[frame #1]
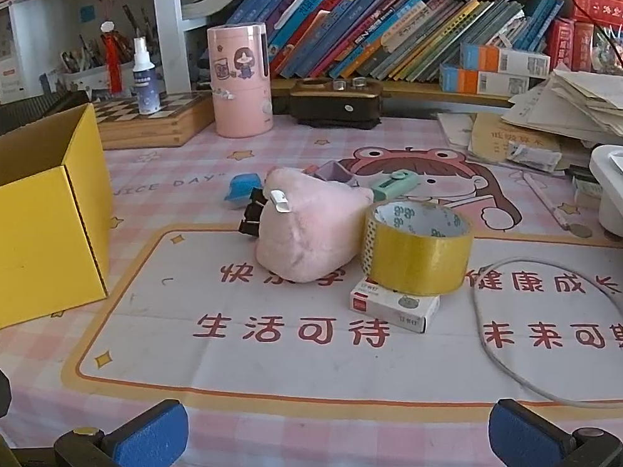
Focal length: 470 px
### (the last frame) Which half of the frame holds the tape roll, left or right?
right

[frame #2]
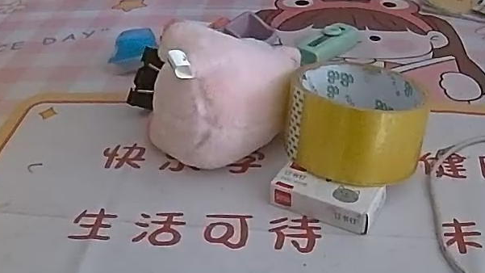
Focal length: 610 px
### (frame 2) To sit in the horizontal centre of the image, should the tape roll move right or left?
left

